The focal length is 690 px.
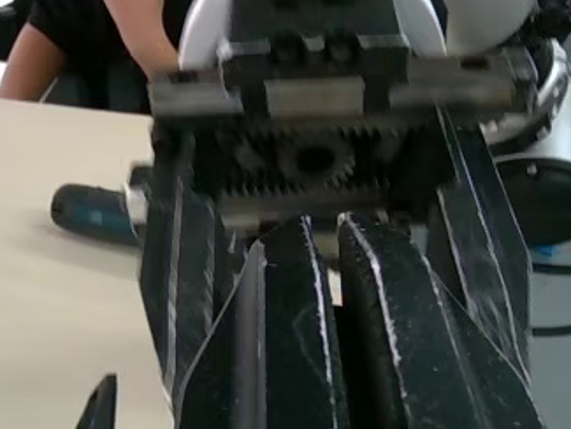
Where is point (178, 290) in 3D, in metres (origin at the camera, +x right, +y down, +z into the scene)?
(-0.017, 0.012, 0.109)

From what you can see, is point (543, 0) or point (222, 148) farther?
point (543, 0)

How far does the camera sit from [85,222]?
51.2 cm

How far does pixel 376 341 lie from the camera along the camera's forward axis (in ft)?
0.22

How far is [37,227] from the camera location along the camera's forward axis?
52.7 cm

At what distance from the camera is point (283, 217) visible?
0.486 ft

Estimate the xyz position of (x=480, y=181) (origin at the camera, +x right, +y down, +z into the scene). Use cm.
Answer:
(3.4, -0.6, 12.2)

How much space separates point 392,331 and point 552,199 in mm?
263

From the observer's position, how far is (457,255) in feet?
0.36

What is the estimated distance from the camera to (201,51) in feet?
0.53

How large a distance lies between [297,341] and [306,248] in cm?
1.6

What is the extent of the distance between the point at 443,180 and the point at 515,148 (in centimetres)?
18.6

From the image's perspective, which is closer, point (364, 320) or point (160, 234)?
point (364, 320)

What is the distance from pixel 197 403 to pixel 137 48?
0.74 m

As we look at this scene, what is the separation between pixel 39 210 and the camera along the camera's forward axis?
1.795 ft

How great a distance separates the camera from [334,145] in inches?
5.65

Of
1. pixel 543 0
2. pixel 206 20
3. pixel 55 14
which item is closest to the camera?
pixel 206 20

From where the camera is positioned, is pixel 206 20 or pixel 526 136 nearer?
pixel 206 20

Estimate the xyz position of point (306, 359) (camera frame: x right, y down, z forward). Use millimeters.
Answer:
(2, 13, 64)

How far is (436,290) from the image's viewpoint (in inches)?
2.83

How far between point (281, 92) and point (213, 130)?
0.02m

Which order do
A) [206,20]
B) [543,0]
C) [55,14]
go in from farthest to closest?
[55,14], [543,0], [206,20]
